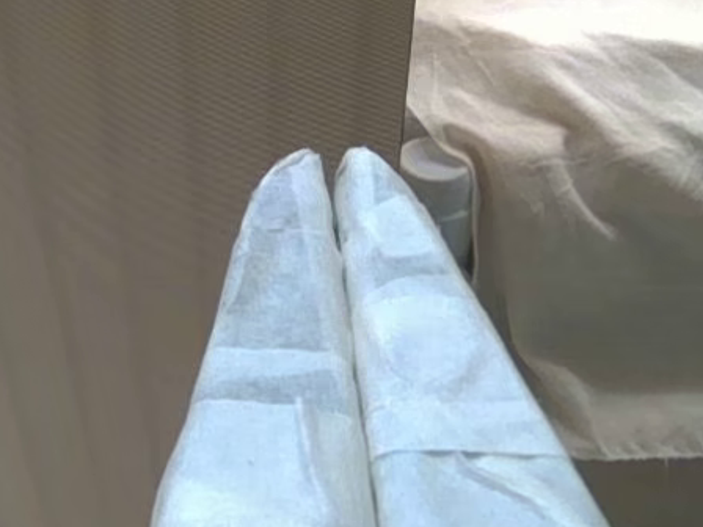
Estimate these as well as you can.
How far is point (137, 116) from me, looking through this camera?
54.4 cm
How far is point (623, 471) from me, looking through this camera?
84.9 cm
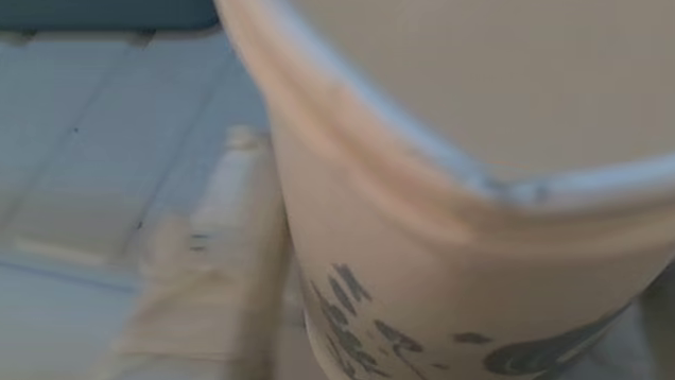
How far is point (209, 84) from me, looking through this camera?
19.4 cm
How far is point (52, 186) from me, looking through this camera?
17.4 cm
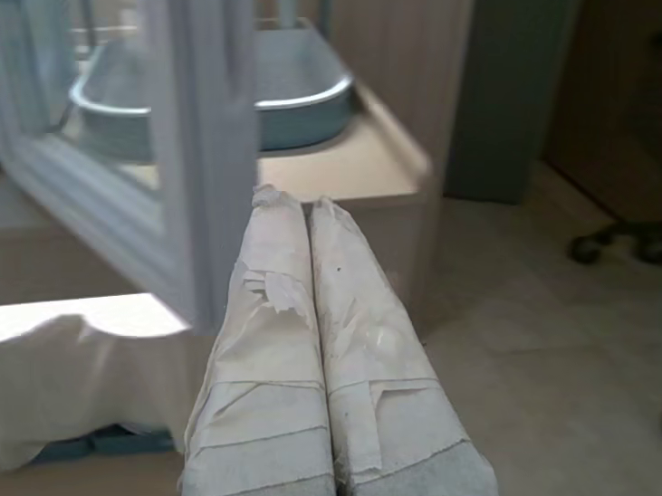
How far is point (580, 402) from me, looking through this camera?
162.4 cm
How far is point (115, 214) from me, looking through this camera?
44.4 cm
